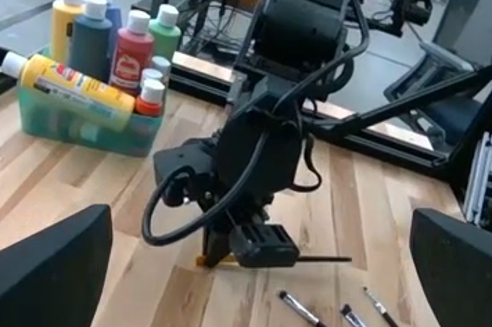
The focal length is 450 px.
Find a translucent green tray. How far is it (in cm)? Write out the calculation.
Location: (54, 124)
Endpoints: (20, 109), (153, 139)
Size in pixels = √((153 - 20)² + (139 - 109)²) = 136 px
Real size ≈ 16.9 cm
Depth = focal length × real size / size in pixels = 450 × 16.9 / 136 = 55.9 cm
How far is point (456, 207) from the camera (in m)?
0.742
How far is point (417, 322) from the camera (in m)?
0.495
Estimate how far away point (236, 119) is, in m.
0.321
